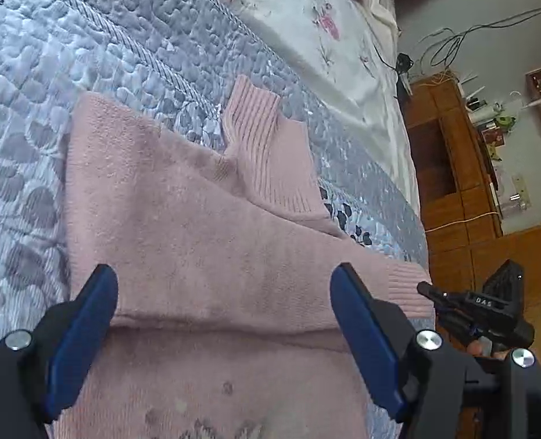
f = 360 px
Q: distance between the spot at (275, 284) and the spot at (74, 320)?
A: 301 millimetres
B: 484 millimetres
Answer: A
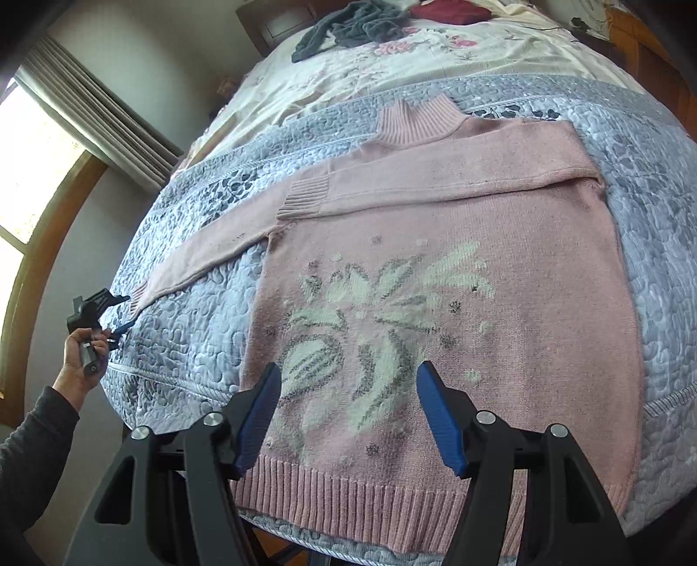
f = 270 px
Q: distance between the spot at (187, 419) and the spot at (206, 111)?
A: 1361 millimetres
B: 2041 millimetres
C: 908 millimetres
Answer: B
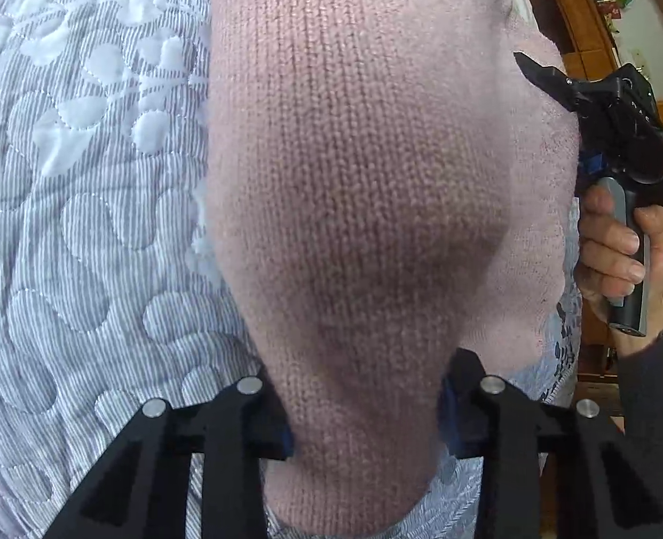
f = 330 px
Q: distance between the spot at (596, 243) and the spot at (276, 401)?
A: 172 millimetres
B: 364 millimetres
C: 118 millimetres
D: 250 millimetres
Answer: D
